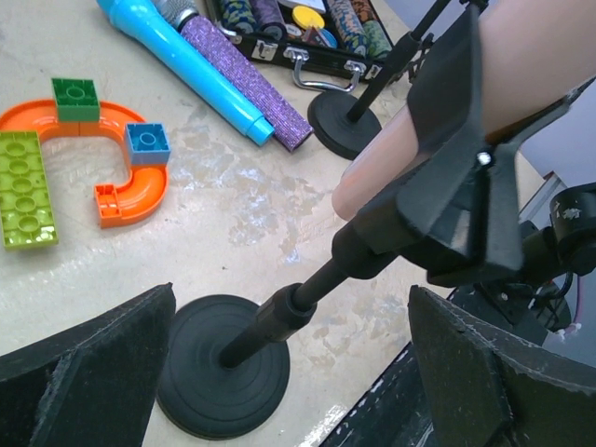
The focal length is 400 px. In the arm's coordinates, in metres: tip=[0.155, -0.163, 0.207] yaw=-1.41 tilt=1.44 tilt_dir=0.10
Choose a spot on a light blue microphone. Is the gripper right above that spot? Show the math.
Light blue microphone: at (206, 81)
Spot straight below the gripper: (291, 292)
Gap right in the image ≈ -0.038 m
Gap up in the image ≈ 0.302 m
Image right, in the arm's axes = (cos(yaw), sin(yaw)) = (cos(-1.41), sin(-1.41)) = (0.160, -0.987)
Image up, in the arm's axes = (-sin(yaw), cos(yaw)) = (0.987, 0.160)
Move = gap right × image right + gap up × image up = -0.038 × (0.160, -0.987) + 0.302 × (0.987, 0.160) = (0.292, 0.086) m
Target = tip + move = (0.155, -0.163) + (0.292, 0.086) = (0.447, -0.077) m
Distance to move = √(0.292² + 0.086²) = 0.304 m
Lined up (within 0.02 m)? 0.304 ≥ 0.02, so no
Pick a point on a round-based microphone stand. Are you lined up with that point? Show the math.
Round-based microphone stand: at (343, 120)
Spot straight below the gripper: (291, 292)
Gap right in the image ≈ 0.138 m
Gap up in the image ≈ 0.341 m
Image right, in the arm's axes = (cos(yaw), sin(yaw)) = (cos(-1.41), sin(-1.41)) = (0.160, -0.987)
Image up, in the arm's axes = (-sin(yaw), cos(yaw)) = (0.987, 0.160)
Move = gap right × image right + gap up × image up = 0.138 × (0.160, -0.987) + 0.341 × (0.987, 0.160) = (0.359, -0.082) m
Target = tip + move = (0.155, -0.163) + (0.359, -0.082) = (0.514, -0.245) m
Distance to move = √(0.359² + (-0.082)²) = 0.368 m
Lined up (within 0.02 m)? 0.368 ≥ 0.02, so no
